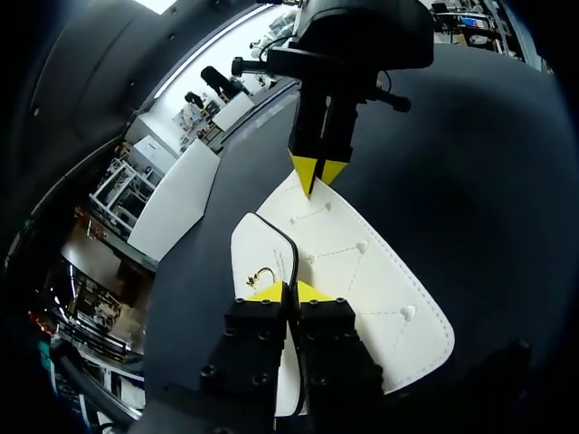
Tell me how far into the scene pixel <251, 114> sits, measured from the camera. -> It's roughly 109.8 centimetres from the lens.
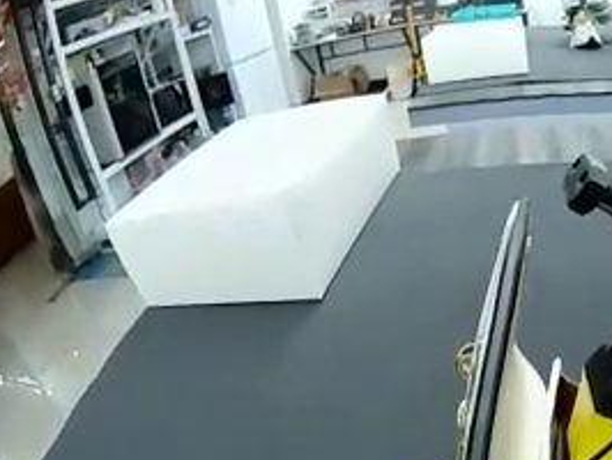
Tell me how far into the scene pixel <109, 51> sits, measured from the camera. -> It's roughly 343.6 centimetres from the lens.
